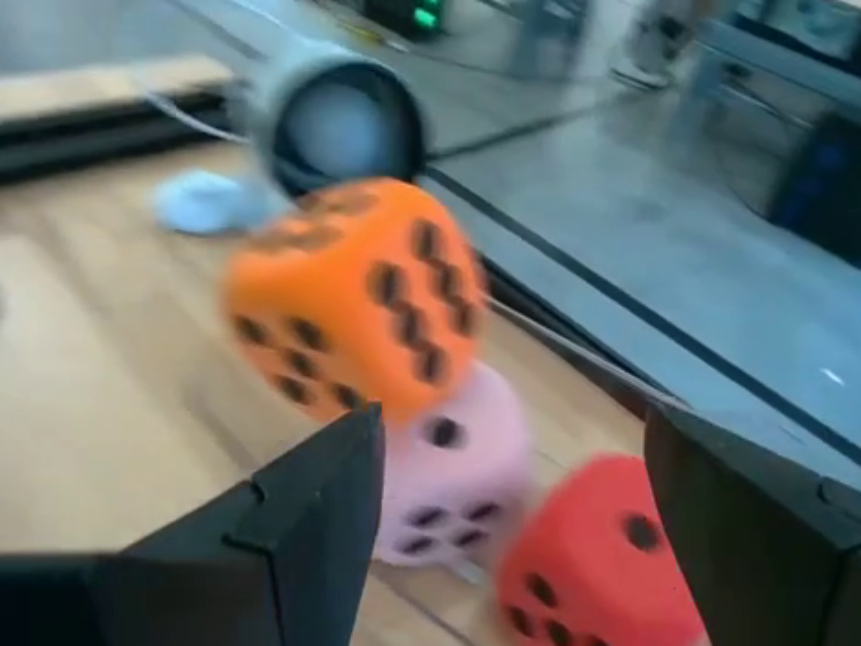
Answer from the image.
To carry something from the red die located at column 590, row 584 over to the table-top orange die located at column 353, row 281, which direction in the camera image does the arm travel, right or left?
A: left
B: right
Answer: A
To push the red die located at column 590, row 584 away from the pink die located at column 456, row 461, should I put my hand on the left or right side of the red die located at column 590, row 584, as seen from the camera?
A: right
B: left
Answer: B
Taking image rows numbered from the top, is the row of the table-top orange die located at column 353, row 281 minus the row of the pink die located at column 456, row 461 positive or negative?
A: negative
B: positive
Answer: A
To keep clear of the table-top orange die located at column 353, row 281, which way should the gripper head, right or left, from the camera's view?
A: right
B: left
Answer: A
